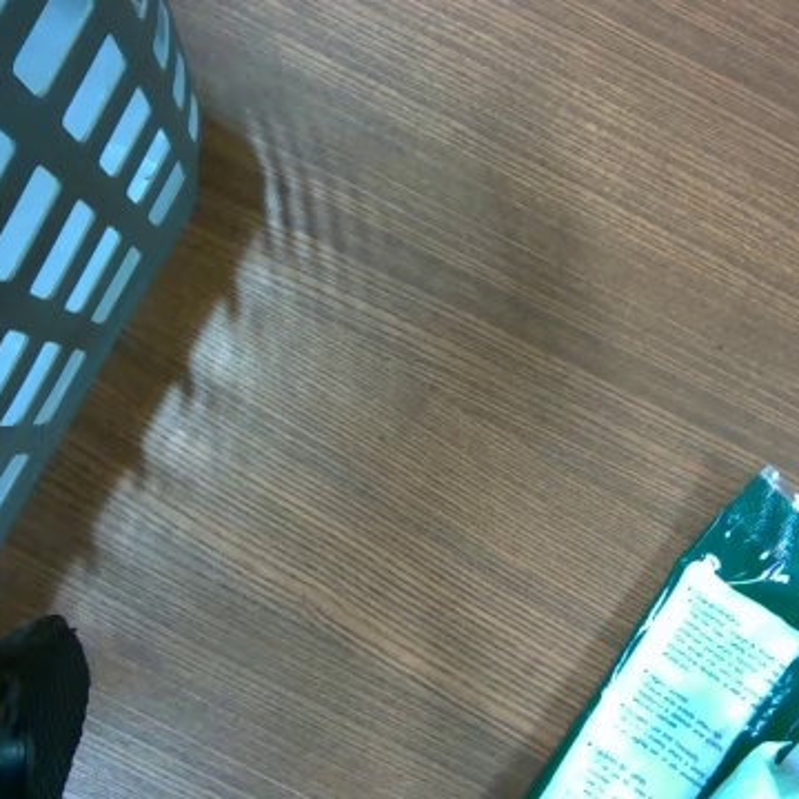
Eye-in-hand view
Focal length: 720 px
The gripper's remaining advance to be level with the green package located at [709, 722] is 11.7 centimetres.
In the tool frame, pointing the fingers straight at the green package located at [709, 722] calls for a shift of 9.3 centimetres to the right and 15.3 centimetres down.
